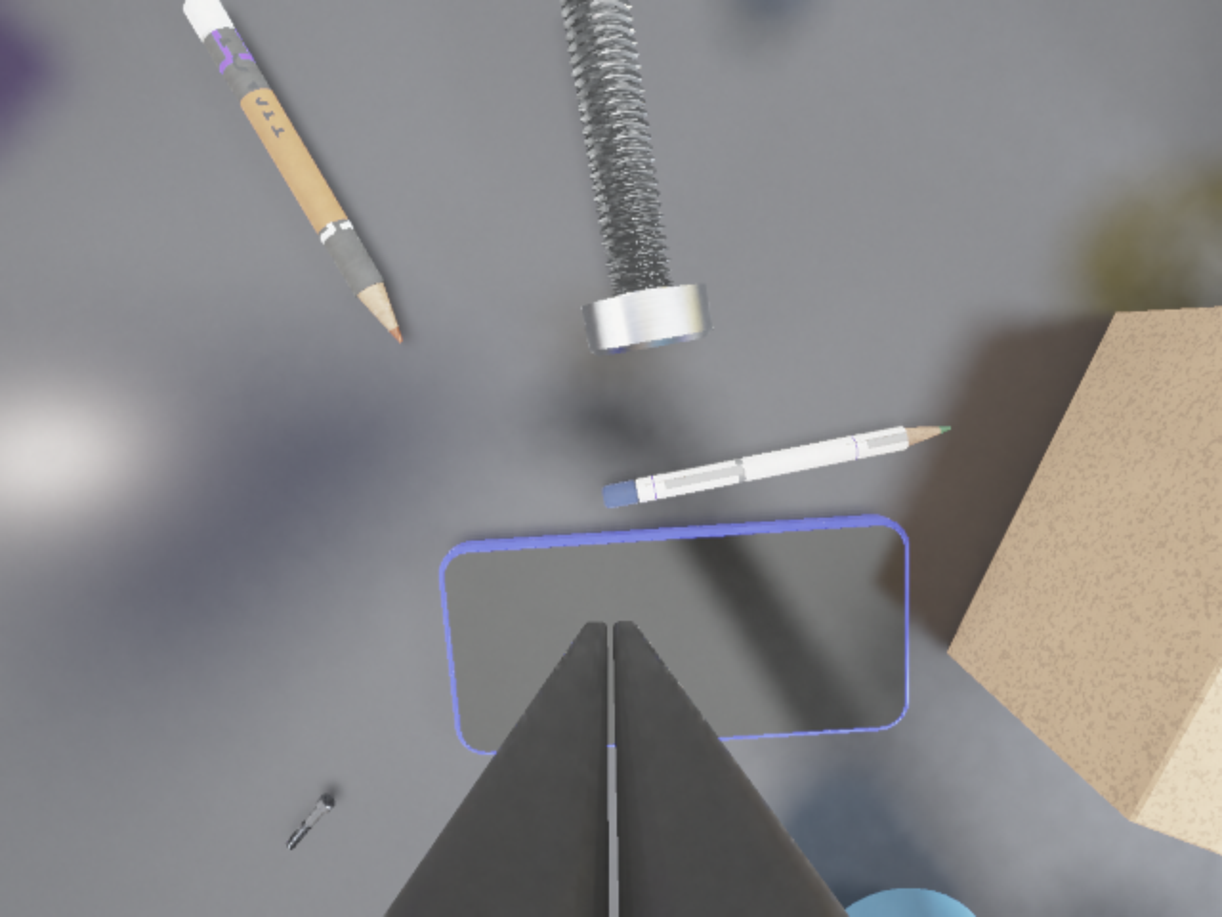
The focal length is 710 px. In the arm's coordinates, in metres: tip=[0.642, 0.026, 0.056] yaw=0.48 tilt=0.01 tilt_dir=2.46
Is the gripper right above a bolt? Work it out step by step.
Bolt: at (625, 190)
Where the gripper would land: (609, 503)
Error right in the image ~ 0.005 m
Error up in the image ~ 0.097 m
Image right, in the arm's axes = (cos(yaw), sin(yaw)) = (cos(0.48), sin(0.48)) = (0.887, 0.462)
Image up, in the arm's axes = (-sin(yaw), cos(yaw)) = (-0.462, 0.887)
Move = error right * image right + error up * image up = 0.005 * (0.887, 0.462) + 0.097 * (-0.462, 0.887) = (-0.040, 0.088) m
Target = tip + move = (0.642, 0.026) + (-0.040, 0.088) = (0.602, 0.114) m
Length of the move = sqrt((-0.040)**2 + 0.088**2) = 0.097 m
Lined up (within 0.02 m)? 0.097 >= 0.02, so no
